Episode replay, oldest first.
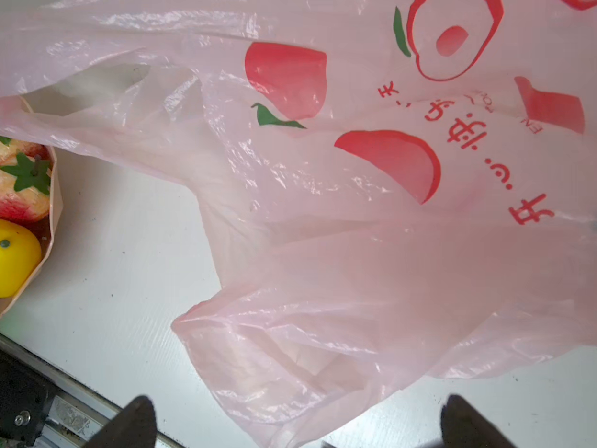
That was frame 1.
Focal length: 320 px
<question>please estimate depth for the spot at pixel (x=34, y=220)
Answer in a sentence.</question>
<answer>The spot at pixel (x=34, y=220) lies at roughly 12.6 in from the camera.</answer>
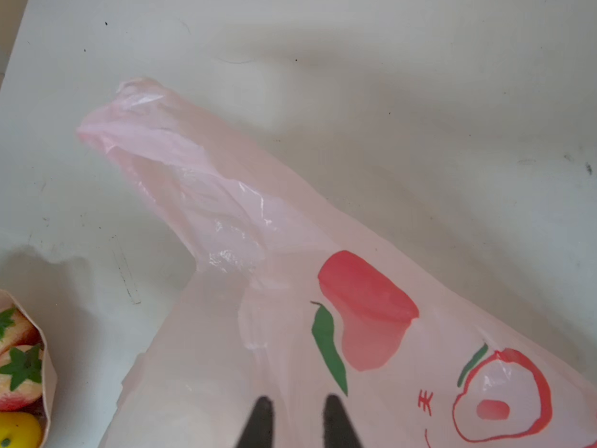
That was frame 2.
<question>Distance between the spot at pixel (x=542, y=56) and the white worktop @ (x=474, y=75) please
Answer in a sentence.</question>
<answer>The estimated distance from the white worktop @ (x=474, y=75) to the spot at pixel (x=542, y=56) is 2.5 in.</answer>
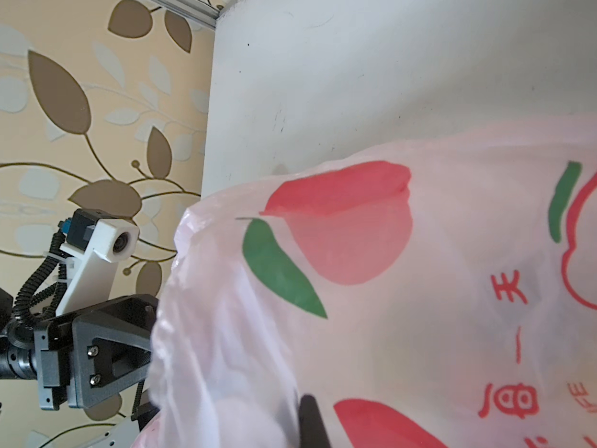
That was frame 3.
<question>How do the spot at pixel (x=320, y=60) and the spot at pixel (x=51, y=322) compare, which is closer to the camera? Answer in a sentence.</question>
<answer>Between the spot at pixel (x=320, y=60) and the spot at pixel (x=51, y=322), the one that comes first in depth is the spot at pixel (x=51, y=322).</answer>
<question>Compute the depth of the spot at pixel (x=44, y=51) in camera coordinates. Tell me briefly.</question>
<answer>The depth of the spot at pixel (x=44, y=51) is 25.0 in.</answer>
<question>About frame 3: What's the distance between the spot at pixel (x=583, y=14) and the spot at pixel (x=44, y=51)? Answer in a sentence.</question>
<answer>In the real scene, the spot at pixel (x=583, y=14) and the spot at pixel (x=44, y=51) are separated by 32.6 in, point to point.</answer>
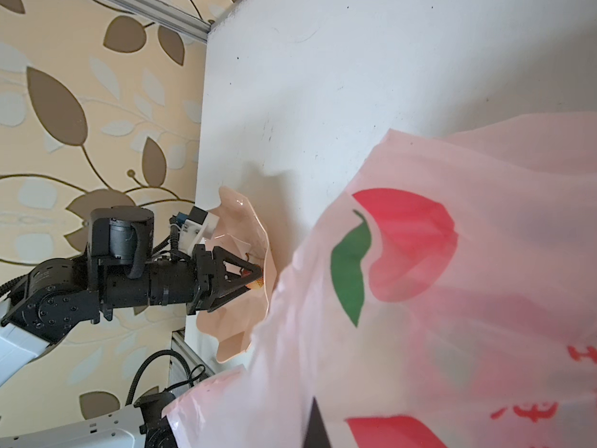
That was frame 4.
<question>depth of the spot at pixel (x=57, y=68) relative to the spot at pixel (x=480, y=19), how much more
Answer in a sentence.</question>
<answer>From the camera, the spot at pixel (x=57, y=68) is more distant than the spot at pixel (x=480, y=19) by 15.5 in.</answer>
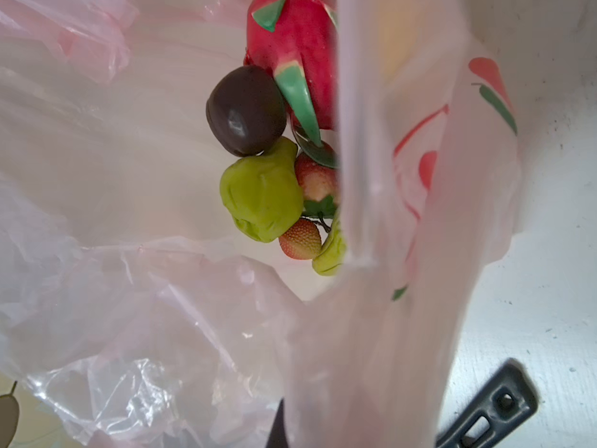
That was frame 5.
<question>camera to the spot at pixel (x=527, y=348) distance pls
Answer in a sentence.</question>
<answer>In camera coordinates, the spot at pixel (x=527, y=348) has a depth of 9.0 in.</answer>
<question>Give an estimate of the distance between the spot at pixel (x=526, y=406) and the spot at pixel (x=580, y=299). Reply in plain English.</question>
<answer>Straight-line distance, the spot at pixel (x=526, y=406) to the spot at pixel (x=580, y=299): 3.2 in.</answer>
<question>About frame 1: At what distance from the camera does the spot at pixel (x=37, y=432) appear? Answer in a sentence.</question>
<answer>The distance from the camera to the spot at pixel (x=37, y=432) is 12.8 in.</answer>
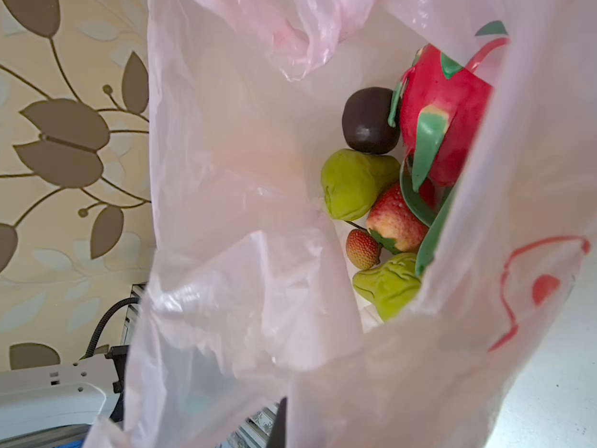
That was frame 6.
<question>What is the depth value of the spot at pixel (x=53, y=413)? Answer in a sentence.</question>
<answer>The z-distance from the camera to the spot at pixel (x=53, y=413) is 13.2 in.</answer>
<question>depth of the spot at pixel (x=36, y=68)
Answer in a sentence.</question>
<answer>Looking through the camera, the spot at pixel (x=36, y=68) is about 22.6 in away.</answer>
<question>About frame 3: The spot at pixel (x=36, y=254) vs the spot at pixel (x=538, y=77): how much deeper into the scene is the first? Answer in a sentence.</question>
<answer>Behind the spot at pixel (x=538, y=77), at a greater camera distance, sits the spot at pixel (x=36, y=254), by 16.2 in.</answer>
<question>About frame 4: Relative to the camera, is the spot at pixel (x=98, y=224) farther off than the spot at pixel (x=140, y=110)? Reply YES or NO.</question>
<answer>NO.</answer>
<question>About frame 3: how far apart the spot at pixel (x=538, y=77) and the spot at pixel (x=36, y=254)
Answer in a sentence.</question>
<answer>A straight line from the spot at pixel (x=538, y=77) to the spot at pixel (x=36, y=254) would be 33.4 in long.</answer>
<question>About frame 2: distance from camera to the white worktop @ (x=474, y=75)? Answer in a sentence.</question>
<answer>The camera is separated from the white worktop @ (x=474, y=75) by 13.6 in.</answer>
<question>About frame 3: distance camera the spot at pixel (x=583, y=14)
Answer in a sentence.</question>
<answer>The photo places the spot at pixel (x=583, y=14) at a depth of 9.0 in.</answer>
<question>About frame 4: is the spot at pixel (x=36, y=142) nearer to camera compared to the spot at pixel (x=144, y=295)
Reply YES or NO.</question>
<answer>NO.</answer>
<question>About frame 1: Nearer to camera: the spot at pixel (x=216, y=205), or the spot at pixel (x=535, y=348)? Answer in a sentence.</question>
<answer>Between the spot at pixel (x=216, y=205) and the spot at pixel (x=535, y=348), the lens is nearest to the spot at pixel (x=535, y=348).</answer>
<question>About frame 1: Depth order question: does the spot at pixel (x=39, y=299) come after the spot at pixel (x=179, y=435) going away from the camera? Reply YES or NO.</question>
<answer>YES.</answer>
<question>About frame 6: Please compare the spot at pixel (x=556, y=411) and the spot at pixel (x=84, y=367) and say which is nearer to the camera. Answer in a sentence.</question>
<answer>In the comparison between the spot at pixel (x=556, y=411) and the spot at pixel (x=84, y=367), the closer to the camera is the spot at pixel (x=556, y=411).</answer>
